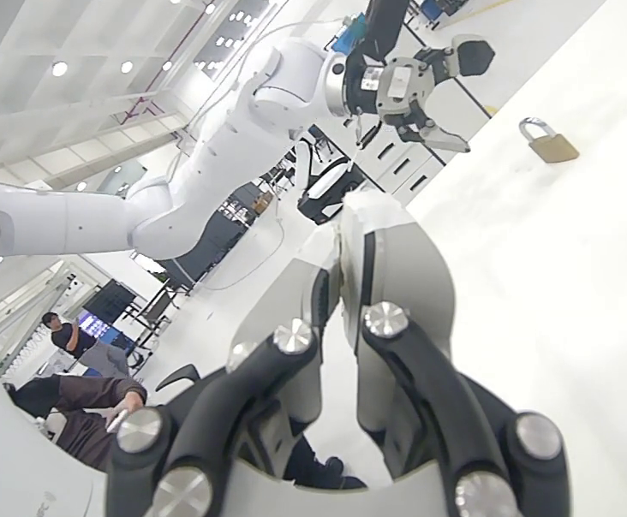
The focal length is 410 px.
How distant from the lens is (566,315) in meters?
0.307

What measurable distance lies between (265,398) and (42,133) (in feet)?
22.317

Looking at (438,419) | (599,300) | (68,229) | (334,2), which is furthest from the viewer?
(334,2)

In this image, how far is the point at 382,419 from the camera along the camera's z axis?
0.304 feet

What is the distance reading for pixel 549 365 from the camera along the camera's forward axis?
0.295 meters

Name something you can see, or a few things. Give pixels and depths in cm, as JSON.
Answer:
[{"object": "padlock", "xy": [548, 144], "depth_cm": 42.2}]

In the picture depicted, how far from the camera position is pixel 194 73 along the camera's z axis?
20.864 feet

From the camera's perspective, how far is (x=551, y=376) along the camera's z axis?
0.288m

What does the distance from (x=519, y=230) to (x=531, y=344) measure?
144 millimetres

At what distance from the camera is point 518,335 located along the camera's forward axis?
0.335 meters

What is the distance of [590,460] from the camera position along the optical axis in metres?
0.233

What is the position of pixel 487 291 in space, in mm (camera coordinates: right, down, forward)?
(172, 34, 403)

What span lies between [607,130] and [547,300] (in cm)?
20.9

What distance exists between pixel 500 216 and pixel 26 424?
56.0 centimetres

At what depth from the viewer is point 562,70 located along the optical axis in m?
0.559

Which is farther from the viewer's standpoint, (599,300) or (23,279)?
(23,279)

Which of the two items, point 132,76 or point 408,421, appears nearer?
point 408,421

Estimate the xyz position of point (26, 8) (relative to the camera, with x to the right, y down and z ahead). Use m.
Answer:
(-2.863, -2.464, 3.719)
